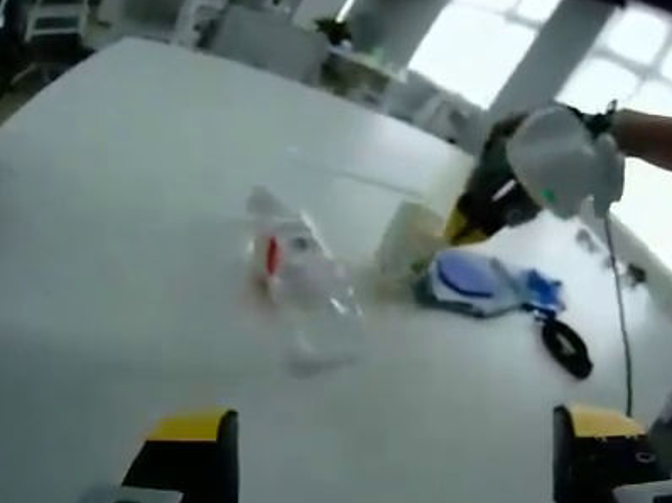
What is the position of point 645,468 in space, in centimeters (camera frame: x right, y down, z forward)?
(7.4, 5.4, 5.1)

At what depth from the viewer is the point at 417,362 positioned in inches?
12.19

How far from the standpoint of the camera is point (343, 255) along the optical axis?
39.4cm

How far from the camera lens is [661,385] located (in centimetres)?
52.1

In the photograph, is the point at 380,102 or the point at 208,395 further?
the point at 380,102

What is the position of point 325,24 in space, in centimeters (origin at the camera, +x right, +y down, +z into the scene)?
(-18.6, -229.2, 312.1)

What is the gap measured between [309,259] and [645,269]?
2475 mm

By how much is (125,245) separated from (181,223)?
64 mm

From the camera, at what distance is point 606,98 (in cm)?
199.7

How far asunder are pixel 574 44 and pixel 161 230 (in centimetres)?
340.7

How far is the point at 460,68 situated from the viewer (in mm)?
3393

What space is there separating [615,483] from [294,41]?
1.47m

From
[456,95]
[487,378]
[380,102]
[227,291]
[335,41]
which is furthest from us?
[456,95]

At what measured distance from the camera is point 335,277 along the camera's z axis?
27.7 cm

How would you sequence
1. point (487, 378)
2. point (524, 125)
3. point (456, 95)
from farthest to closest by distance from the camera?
point (456, 95) > point (487, 378) > point (524, 125)

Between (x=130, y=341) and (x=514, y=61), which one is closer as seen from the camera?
(x=130, y=341)

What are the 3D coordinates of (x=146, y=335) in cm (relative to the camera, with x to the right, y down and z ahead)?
(-13.1, 5.5, 21.6)

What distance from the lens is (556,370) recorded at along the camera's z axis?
39.3cm

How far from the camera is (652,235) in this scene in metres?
1.68

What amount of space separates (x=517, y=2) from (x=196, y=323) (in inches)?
162.66

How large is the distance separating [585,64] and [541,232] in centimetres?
238.3

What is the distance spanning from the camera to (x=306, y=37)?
4.011ft
